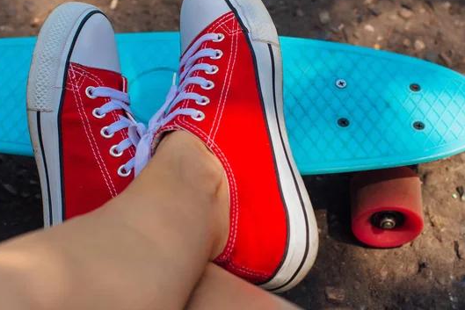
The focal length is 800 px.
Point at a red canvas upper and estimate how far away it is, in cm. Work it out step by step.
Pixel: (240, 155)
Endpoints: (216, 20), (261, 281)
Span in pixels = sqrt((261 - 216)^2 + (281 - 20)^2) = 265 px
Physical span ≈ 19.1 cm
Depth = focal length * physical span / span in pixels = 800 * 19.1 / 265 = 57.7 cm
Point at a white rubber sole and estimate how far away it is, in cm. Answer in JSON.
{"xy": [277, 132], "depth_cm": 61.8}
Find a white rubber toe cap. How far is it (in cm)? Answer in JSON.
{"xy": [199, 12], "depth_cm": 66.7}
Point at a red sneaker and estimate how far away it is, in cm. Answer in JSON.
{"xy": [242, 129], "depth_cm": 59.2}
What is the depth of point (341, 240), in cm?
71.7
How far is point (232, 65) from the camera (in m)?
0.636
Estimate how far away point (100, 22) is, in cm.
66.1
